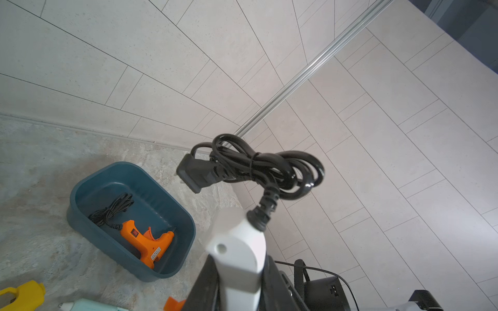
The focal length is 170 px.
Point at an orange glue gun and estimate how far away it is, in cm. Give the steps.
Location: (151, 246)
Edges: (123, 223), (164, 252)
Size in pixels = √((164 − 123)² + (252 − 223)²) = 50 px
True size ≈ 11.0 cm
Depth = focal length × true size ÷ size in pixels = 170 × 11.0 ÷ 50 = 37.4 cm
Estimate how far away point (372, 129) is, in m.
0.642
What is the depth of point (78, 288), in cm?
27.8
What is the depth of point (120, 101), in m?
0.446
